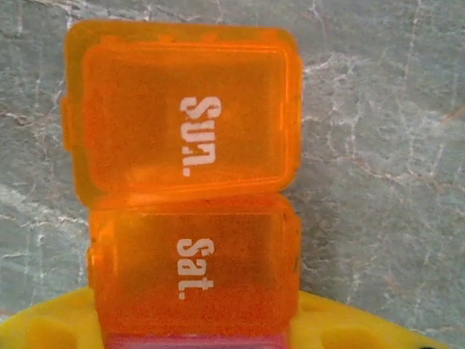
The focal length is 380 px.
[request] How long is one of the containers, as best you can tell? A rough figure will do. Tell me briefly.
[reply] Physically, the containers are about 4 centimeters in length.
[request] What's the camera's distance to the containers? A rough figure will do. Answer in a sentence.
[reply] Looking through the camera, the containers are about 7 centimeters away.
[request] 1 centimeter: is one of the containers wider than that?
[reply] yes
